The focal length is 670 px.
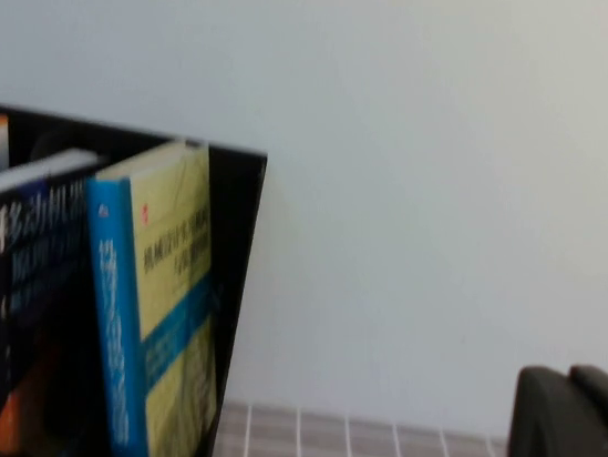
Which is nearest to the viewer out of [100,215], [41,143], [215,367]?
[100,215]

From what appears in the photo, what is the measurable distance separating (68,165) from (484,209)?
355mm

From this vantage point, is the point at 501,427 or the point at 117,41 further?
the point at 501,427

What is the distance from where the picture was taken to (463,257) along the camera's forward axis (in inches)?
24.60

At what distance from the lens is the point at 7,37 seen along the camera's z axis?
553mm

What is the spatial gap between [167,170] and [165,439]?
0.658 ft

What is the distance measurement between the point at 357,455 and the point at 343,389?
0.222 ft

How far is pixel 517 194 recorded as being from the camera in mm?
603

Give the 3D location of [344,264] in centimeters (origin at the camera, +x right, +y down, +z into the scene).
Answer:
(3.8, 3.4, 62.6)

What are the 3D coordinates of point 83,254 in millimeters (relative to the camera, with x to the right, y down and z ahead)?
(-172, 20, 525)

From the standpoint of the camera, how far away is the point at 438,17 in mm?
549

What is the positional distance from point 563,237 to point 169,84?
1.232 feet

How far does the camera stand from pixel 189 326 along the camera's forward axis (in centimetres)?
53.9

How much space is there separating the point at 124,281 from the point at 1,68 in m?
0.267

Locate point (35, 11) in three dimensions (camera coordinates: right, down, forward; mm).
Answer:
(-216, -174, 544)

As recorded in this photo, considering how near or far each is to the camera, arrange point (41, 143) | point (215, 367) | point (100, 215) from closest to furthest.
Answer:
1. point (100, 215)
2. point (41, 143)
3. point (215, 367)

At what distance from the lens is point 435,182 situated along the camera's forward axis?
598 millimetres

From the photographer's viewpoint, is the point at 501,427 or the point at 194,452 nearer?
the point at 194,452

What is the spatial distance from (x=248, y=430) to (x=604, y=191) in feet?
1.285

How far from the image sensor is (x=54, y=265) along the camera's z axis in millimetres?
486

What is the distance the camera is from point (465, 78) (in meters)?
0.566

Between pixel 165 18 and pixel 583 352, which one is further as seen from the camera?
pixel 583 352

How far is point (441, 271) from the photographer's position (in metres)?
0.629
